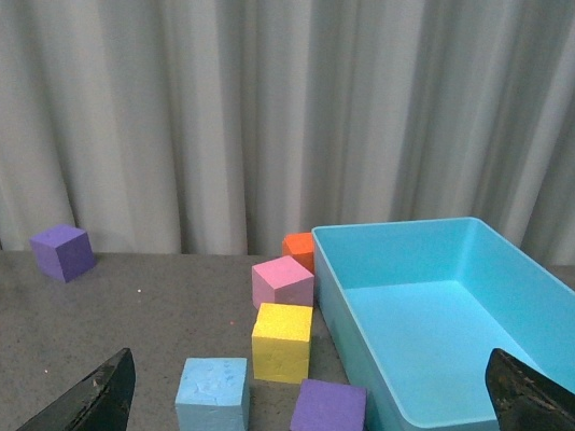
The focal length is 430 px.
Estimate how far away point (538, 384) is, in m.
0.084
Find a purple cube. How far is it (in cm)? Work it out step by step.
Pixel: (61, 248)
Edges: (37, 264), (89, 242)
Size in pixels = sqrt((89 - 37)^2 + (264 - 242)^2) = 56 px
Actual size ≈ 8.5 cm
Depth = focal length * actual size / size in pixels = 430 * 8.5 / 56 = 65.3 cm
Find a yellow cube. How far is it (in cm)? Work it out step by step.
Pixel: (281, 336)
Edges: (278, 381), (283, 304)
Size in pixels = sqrt((283 - 278)^2 + (381 - 304)^2) = 77 px
Actual size ≈ 8.3 cm
Depth = focal length * actual size / size in pixels = 430 * 8.3 / 77 = 46.4 cm
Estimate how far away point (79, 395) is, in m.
0.080
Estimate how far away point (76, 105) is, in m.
0.621
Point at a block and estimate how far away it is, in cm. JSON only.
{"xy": [326, 425], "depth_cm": 34.6}
